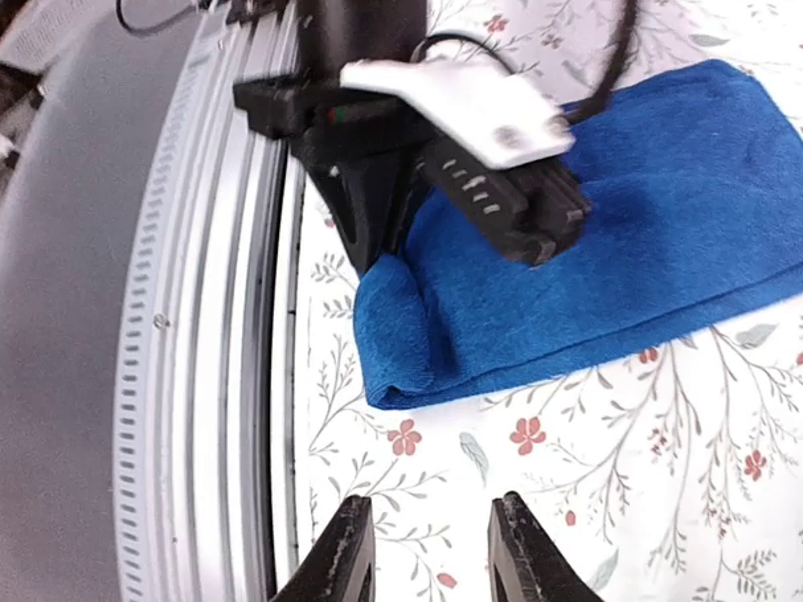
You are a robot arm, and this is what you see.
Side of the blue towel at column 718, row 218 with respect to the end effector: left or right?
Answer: Looks like right.
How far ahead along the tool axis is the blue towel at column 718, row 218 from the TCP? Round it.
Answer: Close to 0.14 metres.
